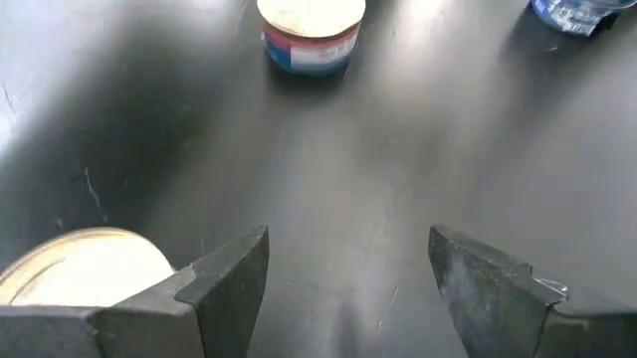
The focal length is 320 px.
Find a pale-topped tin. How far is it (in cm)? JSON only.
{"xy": [90, 264], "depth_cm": 15.2}
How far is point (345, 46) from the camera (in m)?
0.260
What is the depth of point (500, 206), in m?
0.229
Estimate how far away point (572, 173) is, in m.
0.247
